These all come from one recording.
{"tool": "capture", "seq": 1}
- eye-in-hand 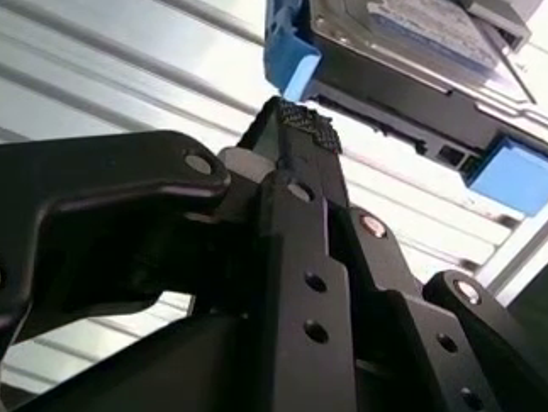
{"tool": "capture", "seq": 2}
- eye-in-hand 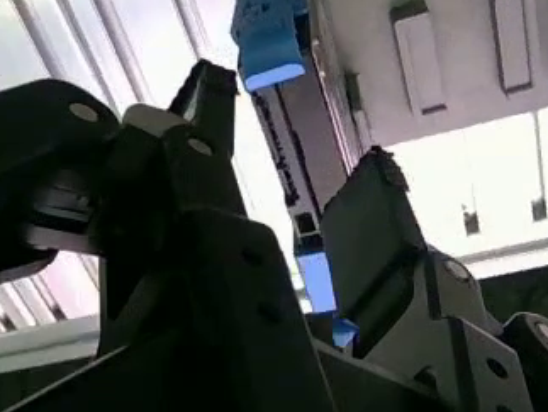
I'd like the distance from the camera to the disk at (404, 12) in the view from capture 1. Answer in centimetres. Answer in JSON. {"value_cm": 24.6}
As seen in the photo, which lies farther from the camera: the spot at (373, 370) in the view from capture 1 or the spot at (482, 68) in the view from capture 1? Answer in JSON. {"value": "spot at (482, 68) in the view from capture 1"}
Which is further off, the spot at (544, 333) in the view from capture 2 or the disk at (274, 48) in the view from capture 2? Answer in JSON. {"value": "disk at (274, 48) in the view from capture 2"}
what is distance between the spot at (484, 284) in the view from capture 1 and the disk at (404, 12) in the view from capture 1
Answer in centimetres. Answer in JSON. {"value_cm": 25.4}
